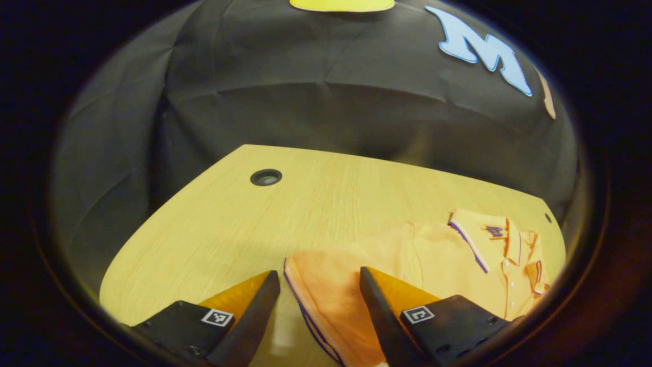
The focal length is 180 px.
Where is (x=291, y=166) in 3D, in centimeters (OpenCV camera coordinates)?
(-6.7, -3.8, 33.6)

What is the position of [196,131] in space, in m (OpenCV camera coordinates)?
(-0.463, -0.220, 0.493)

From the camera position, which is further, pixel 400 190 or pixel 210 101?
pixel 210 101

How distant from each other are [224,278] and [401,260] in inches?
7.00

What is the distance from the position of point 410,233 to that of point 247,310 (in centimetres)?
19.6

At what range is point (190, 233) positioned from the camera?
16.3 cm

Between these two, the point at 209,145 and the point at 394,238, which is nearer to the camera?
the point at 394,238

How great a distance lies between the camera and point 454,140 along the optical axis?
0.39 meters

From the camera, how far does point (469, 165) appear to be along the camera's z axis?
402 mm

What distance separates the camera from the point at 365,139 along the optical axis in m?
0.44

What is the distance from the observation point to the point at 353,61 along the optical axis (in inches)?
13.49

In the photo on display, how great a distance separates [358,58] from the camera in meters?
0.34

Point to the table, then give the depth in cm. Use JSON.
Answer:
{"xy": [229, 231], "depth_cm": 17.9}

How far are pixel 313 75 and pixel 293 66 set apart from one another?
6.5cm

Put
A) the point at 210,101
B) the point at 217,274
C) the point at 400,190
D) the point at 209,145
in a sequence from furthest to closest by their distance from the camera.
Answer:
the point at 209,145 → the point at 210,101 → the point at 400,190 → the point at 217,274

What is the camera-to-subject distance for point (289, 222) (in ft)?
0.67

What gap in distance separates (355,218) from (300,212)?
71 millimetres

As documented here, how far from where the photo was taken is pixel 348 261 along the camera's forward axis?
16.2 cm

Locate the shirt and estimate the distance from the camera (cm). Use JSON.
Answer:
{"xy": [452, 253], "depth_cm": 16.1}
